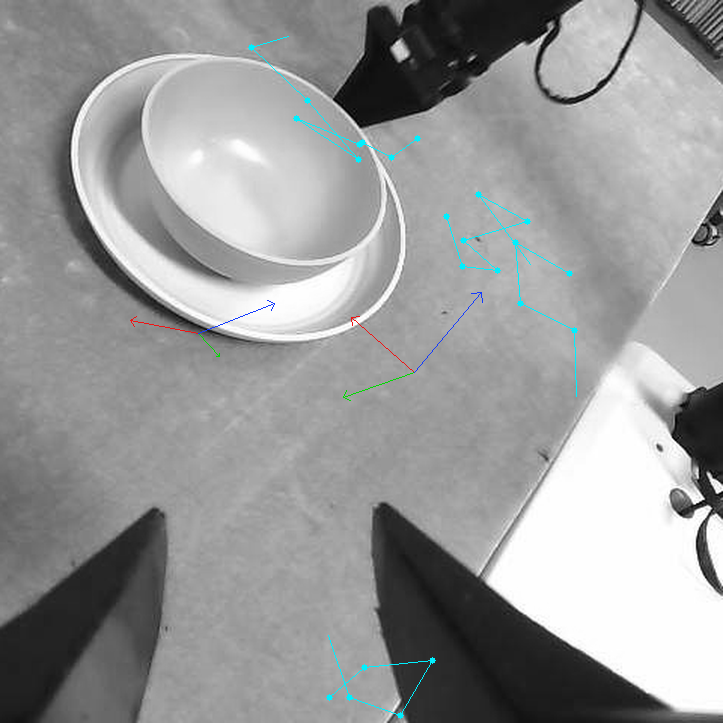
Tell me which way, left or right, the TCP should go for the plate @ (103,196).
The plate @ (103,196)? left.
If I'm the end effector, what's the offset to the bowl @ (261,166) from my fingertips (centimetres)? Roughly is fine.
Travel 1 centimetre to the left, 4 centimetres up and 34 centimetres forward.
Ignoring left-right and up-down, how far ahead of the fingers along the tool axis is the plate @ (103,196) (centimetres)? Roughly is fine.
About 26 centimetres.
